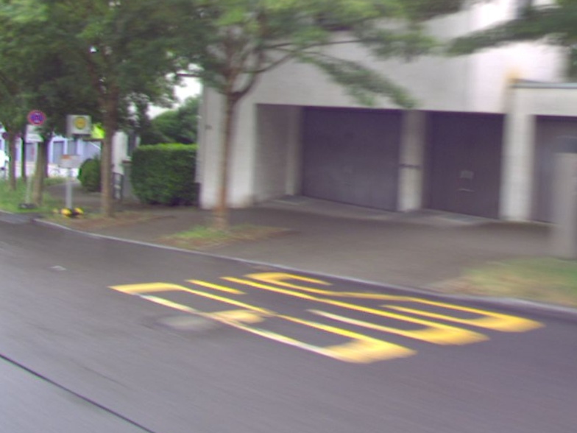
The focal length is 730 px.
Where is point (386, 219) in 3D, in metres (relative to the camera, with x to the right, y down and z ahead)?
(2.20, 0.09, 16.39)

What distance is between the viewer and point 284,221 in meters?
17.3

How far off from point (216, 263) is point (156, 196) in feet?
38.6

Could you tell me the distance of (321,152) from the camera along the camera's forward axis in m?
19.8

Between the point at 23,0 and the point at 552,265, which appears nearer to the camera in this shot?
the point at 552,265

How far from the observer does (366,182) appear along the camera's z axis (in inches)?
723

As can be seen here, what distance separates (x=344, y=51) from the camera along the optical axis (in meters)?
16.5

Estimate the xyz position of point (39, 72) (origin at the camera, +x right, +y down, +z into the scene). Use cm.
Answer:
(-702, -406, 2227)

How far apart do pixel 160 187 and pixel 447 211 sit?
401 inches

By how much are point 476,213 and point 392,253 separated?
416 centimetres

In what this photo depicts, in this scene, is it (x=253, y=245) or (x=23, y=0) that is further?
(x=23, y=0)

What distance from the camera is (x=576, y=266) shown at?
927 centimetres

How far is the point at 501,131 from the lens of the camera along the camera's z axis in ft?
49.0

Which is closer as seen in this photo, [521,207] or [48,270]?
[48,270]

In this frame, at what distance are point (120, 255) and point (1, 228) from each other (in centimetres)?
713

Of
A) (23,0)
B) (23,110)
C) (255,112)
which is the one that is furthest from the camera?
(23,110)

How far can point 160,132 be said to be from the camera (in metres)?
26.6

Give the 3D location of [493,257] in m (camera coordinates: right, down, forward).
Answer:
(3.22, 0.64, 11.33)

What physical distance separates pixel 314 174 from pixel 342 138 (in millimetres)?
1544

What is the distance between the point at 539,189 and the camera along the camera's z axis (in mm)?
14259

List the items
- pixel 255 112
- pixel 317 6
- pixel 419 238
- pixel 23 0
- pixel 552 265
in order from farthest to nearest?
pixel 255 112
pixel 23 0
pixel 419 238
pixel 317 6
pixel 552 265

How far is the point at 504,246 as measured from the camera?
12.3m

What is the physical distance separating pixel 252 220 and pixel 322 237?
12.6 ft
